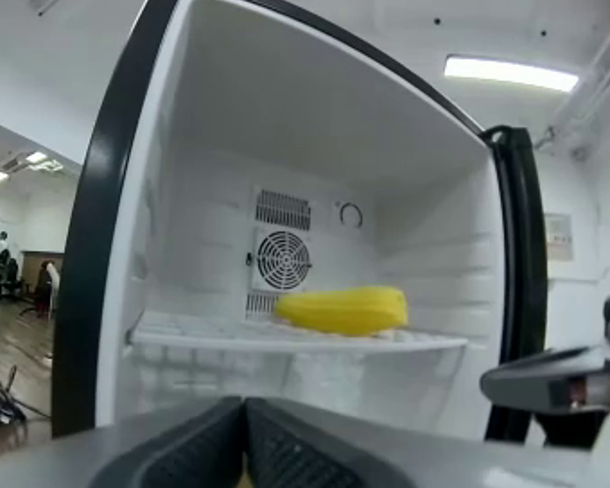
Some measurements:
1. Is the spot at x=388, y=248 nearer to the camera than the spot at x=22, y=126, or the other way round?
The spot at x=388, y=248
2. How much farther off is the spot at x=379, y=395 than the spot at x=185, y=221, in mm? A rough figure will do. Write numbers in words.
Eighty-eight millimetres
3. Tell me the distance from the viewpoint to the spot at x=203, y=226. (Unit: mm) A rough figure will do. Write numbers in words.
Three hundred thirty-two millimetres
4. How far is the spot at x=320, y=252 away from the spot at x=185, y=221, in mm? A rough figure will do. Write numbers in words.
Two hundred seven millimetres
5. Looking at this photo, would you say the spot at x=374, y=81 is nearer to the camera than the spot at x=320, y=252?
Yes
